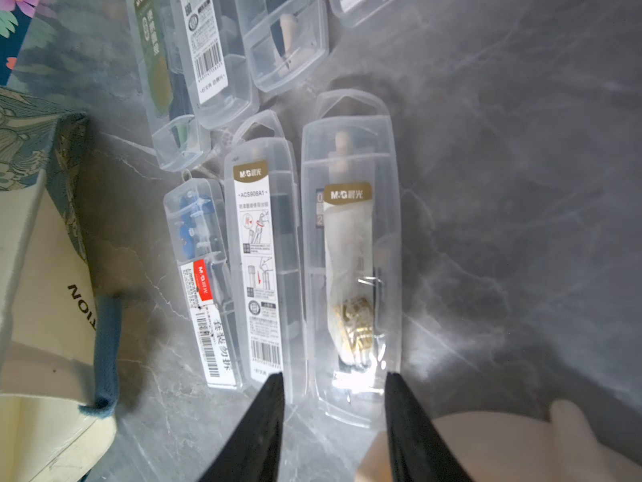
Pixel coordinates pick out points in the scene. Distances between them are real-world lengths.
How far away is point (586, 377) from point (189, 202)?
0.204 metres

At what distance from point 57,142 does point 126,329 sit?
0.172 meters

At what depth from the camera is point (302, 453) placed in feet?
0.548

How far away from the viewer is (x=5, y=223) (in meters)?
0.192

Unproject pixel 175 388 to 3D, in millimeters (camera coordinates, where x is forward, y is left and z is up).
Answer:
(239, 127, -120)

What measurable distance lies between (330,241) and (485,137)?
68 millimetres

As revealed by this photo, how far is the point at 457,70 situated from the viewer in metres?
0.099

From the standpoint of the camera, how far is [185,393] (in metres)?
0.231

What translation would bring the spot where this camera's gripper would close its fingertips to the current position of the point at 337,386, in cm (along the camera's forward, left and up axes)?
(3.6, -0.6, -1.7)

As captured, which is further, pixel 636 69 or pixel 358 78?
pixel 358 78

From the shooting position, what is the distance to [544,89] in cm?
8.7

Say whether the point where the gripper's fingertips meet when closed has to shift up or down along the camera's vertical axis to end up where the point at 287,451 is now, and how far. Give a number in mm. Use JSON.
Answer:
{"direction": "down", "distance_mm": 75}

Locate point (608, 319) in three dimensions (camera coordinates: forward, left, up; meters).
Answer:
(0.086, -0.092, -0.024)

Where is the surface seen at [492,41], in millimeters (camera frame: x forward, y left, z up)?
(92, -60, 65)

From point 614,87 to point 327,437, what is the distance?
0.185 m

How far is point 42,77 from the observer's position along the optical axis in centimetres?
32.8

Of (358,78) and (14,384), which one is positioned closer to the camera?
(358,78)

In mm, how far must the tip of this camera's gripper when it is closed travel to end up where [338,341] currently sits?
26

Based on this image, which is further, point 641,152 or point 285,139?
point 285,139

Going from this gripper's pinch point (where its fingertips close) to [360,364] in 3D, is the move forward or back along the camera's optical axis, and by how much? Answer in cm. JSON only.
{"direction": "forward", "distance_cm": 2.4}

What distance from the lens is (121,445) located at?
0.319 meters

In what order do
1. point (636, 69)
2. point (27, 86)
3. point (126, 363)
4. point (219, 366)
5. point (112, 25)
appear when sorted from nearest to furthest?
point (636, 69) → point (219, 366) → point (112, 25) → point (126, 363) → point (27, 86)

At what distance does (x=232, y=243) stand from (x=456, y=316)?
11.7cm

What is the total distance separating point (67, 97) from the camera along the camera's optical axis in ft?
0.962

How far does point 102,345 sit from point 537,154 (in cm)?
30.6

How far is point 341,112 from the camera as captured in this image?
127 millimetres

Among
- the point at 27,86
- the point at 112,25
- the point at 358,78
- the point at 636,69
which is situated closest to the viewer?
the point at 636,69
